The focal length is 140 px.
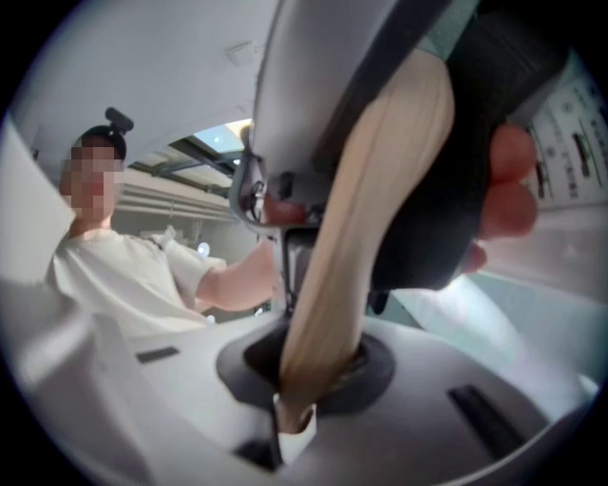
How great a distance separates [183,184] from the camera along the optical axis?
2.978 m

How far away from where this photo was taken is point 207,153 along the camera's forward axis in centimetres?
150.8

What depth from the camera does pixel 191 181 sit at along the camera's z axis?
3212mm

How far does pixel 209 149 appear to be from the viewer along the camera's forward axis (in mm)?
1475

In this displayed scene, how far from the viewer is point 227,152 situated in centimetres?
162.2

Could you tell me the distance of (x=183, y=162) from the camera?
1806 mm

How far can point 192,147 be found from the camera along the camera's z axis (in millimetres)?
1274

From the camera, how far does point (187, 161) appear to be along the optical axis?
1789 mm
